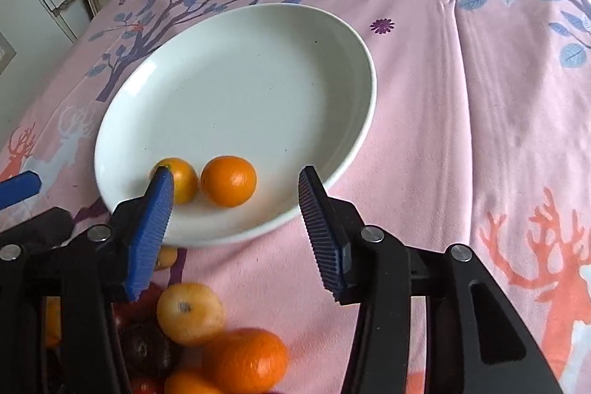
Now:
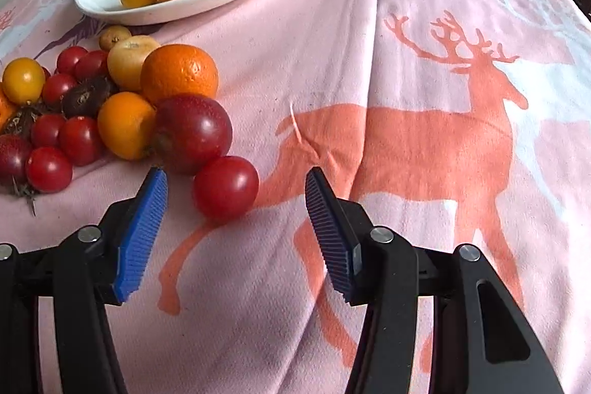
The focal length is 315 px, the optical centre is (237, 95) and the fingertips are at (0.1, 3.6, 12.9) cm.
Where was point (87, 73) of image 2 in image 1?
[138, 315]
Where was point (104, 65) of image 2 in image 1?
[155, 318]
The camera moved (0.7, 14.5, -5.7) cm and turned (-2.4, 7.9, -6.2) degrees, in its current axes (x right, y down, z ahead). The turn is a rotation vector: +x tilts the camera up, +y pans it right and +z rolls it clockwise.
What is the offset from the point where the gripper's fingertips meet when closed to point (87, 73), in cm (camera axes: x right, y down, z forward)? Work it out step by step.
Match in image 1: (138, 315)
Lens distortion: too large to triangulate
Estimated depth: about 21.7 cm
Right of the camera: about -11.3 cm
Down from the camera: about -1.6 cm
From the fingertips = (right, down, depth) - fingertips = (-11.3, -1.6, 21.7) - (0.1, 3.6, 12.9) = (-11.4, -5.2, 8.8) cm
Between the fingers? no
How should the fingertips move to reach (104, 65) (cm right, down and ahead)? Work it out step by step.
Match in image 1: (155, 318)
Lens distortion: too large to triangulate
Estimated depth: about 21.9 cm
Right of the camera: about -9.9 cm
Down from the camera: about -2.2 cm
From the fingertips = (right, down, depth) - fingertips = (-9.9, -2.2, 21.9) - (0.1, 3.6, 12.9) = (-10.0, -5.8, 9.0) cm
Between the fingers? no
